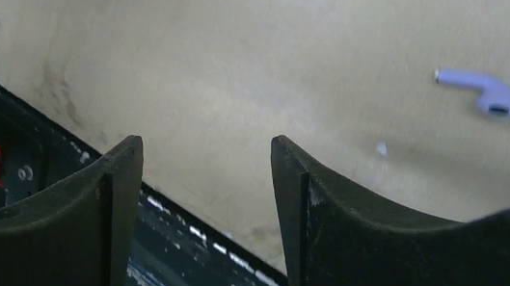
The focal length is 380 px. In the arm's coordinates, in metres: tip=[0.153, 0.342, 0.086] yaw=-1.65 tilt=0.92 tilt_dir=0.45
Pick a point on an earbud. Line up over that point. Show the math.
Earbud: pixel (494, 103)
Spot straight below the gripper: (281, 117)
Gap right in the picture ≈ 0.095 m
Gap up in the picture ≈ 0.015 m
Picture right, in the arm's axes = (cos(yaw), sin(yaw)) = (cos(-1.65), sin(-1.65)) = (-0.079, -0.997)
Picture up, in the arm's axes = (-sin(yaw), cos(yaw)) = (0.997, -0.079)
Move = gap right · picture right + gap up · picture up = 0.095 · (-0.079, -0.997) + 0.015 · (0.997, -0.079) = (0.007, -0.096) m
New position = tip + move = (0.153, 0.342) + (0.007, -0.096) = (0.160, 0.246) m
Length of the move = √(0.007² + (-0.096)²) = 0.096 m
Lined up to begin with (within 0.02 m)? 0.096 ≥ 0.02, so no
